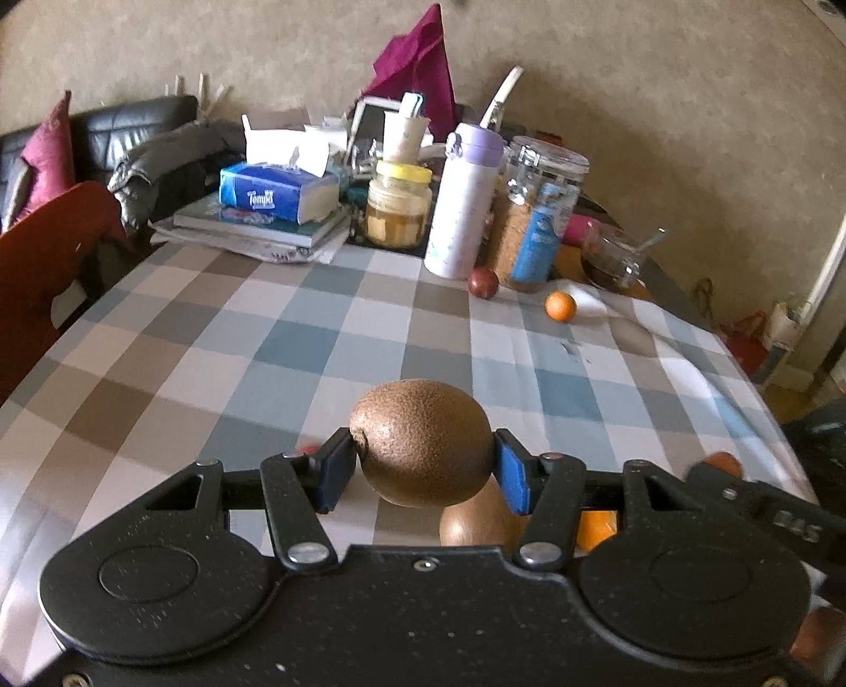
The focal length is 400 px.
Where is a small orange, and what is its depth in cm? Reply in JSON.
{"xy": [559, 304], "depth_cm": 44.4}
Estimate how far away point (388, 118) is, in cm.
50.4
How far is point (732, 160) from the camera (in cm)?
123.9
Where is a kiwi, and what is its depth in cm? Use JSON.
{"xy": [424, 439], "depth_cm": 11.9}
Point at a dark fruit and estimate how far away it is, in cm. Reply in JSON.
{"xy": [483, 282], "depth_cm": 44.4}
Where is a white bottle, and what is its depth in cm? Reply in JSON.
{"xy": [474, 149], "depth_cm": 39.3}
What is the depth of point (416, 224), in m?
0.508
